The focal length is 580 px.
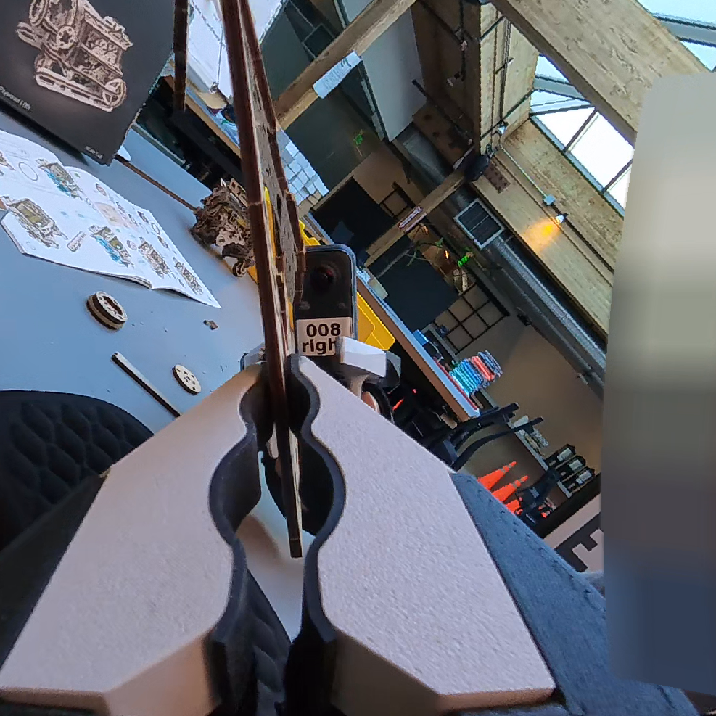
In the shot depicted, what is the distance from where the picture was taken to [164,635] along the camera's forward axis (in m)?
0.065

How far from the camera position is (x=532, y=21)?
15.858 ft

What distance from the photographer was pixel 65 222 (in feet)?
1.383

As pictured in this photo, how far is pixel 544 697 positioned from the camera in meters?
0.063

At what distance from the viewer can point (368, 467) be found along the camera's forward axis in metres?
0.097

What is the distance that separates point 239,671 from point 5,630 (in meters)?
0.031

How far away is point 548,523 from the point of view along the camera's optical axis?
1.040m

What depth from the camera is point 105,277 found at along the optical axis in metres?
0.423

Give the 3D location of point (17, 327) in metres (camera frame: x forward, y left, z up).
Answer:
(0.279, 0.174, 0.014)

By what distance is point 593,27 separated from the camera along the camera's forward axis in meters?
4.752

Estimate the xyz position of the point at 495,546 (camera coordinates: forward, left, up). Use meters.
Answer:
(0.083, -0.019, -0.027)

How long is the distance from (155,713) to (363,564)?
0.103ft

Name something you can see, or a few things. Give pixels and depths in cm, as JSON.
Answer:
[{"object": "part-built model", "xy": [223, 219], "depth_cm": 75.9}, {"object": "thin wooden parts sheet", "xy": [231, 23], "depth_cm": 10.8}, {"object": "stick", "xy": [132, 371], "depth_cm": 34.8}, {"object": "instruction booklet", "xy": [80, 211], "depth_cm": 45.2}, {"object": "kit box", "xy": [50, 8], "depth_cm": 46.1}]
